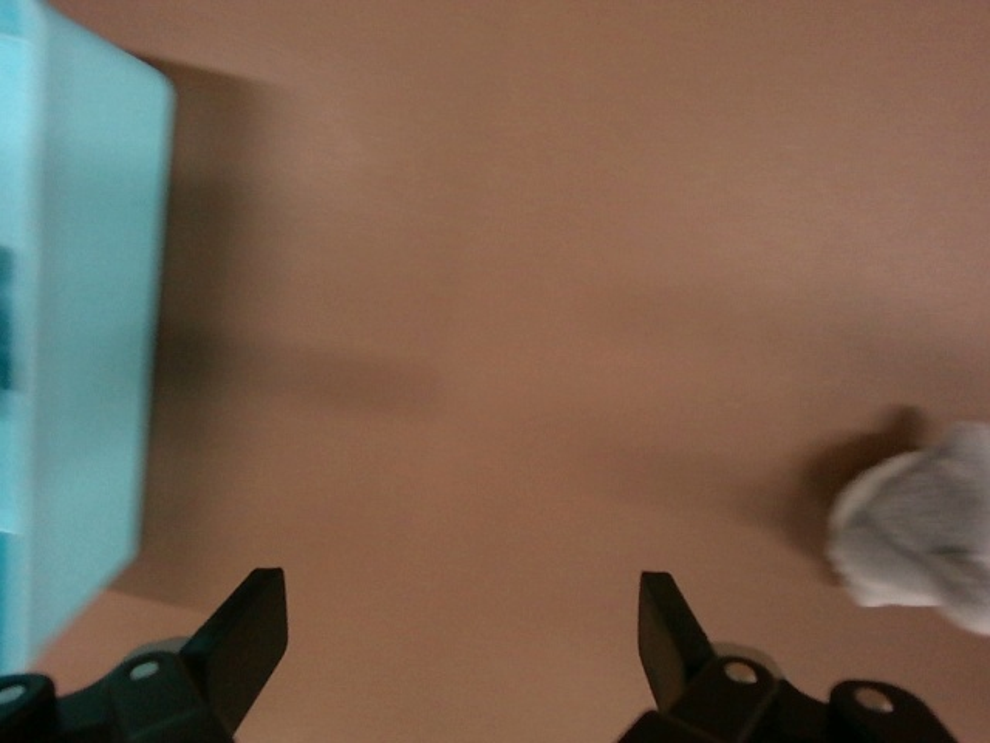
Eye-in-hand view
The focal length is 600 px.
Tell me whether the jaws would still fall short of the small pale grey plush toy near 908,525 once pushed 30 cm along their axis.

Nope

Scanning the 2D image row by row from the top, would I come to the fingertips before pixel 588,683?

Yep

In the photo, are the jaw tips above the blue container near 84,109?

Nope

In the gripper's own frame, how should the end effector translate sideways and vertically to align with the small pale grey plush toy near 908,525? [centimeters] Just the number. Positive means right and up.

22.6, -2.9

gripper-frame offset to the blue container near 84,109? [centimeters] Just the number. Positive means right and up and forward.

-16.6, 16.8, 10.3

